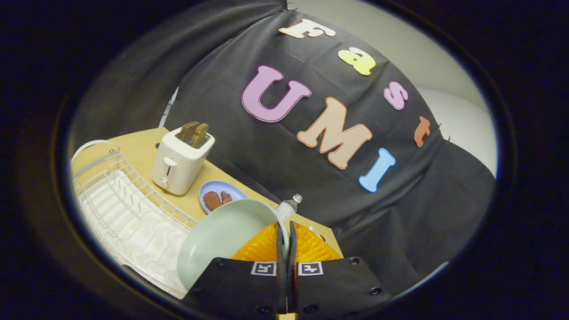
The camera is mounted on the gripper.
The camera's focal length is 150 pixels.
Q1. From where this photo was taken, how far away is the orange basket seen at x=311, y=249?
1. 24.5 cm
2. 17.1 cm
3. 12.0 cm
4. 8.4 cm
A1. 4. 8.4 cm

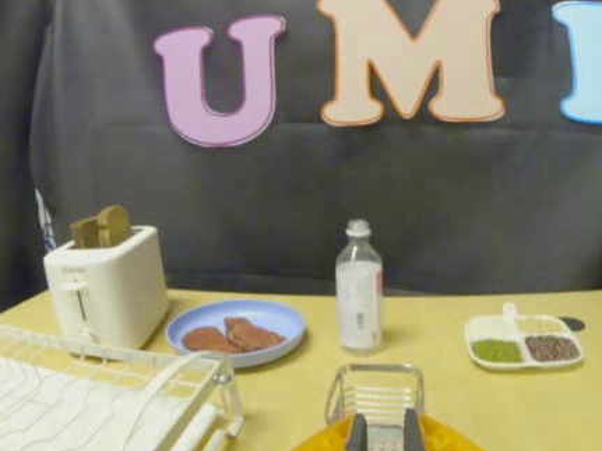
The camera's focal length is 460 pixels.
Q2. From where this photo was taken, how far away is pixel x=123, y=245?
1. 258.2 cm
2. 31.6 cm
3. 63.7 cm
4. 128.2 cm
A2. 3. 63.7 cm

